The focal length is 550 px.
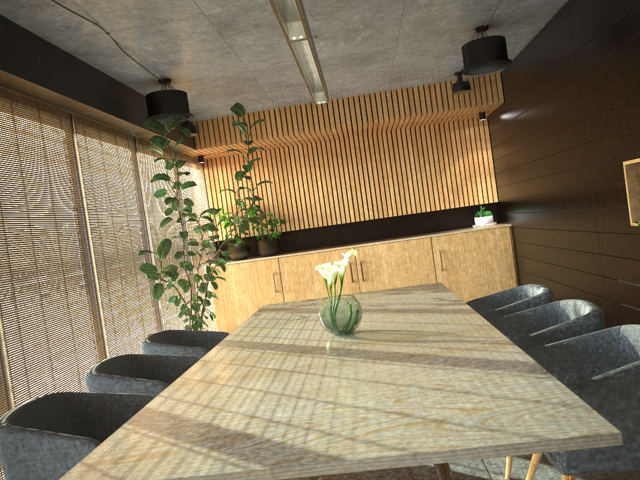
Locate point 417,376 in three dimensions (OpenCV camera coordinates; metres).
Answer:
(0.44, 0.61, 2.49)

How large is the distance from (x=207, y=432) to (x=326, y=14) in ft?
12.8

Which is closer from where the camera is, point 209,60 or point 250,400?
point 250,400

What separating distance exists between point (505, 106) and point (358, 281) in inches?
135

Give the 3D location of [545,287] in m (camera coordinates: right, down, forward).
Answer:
(1.77, 0.37, 4.33)

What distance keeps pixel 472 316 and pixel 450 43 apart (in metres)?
3.81

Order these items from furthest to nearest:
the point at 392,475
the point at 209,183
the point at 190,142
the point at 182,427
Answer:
the point at 209,183 > the point at 190,142 > the point at 392,475 > the point at 182,427

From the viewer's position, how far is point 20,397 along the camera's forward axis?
4.03 meters

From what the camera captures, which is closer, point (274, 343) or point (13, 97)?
point (274, 343)

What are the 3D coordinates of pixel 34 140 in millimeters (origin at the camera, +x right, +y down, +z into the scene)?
(-2400, -833, 4662)

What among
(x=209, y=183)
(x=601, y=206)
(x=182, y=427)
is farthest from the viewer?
(x=209, y=183)

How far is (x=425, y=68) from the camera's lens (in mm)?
7211

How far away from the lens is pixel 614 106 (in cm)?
475

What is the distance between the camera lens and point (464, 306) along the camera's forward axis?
159 inches

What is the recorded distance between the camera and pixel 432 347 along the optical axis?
2.97 m

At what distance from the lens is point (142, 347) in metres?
4.44

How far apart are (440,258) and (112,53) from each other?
5.56 meters

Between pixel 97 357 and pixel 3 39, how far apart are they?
281cm

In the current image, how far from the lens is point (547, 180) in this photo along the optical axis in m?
6.70

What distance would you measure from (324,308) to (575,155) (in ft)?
11.9

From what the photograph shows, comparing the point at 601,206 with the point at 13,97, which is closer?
the point at 13,97

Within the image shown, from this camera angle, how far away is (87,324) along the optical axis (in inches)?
200

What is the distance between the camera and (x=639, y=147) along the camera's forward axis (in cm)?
442
